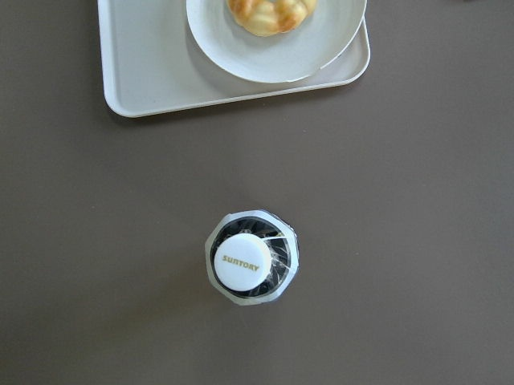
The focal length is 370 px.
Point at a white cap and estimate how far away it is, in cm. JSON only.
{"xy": [243, 257], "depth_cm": 20.4}
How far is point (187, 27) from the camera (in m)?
0.445
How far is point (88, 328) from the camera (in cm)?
41.9
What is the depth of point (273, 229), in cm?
23.6
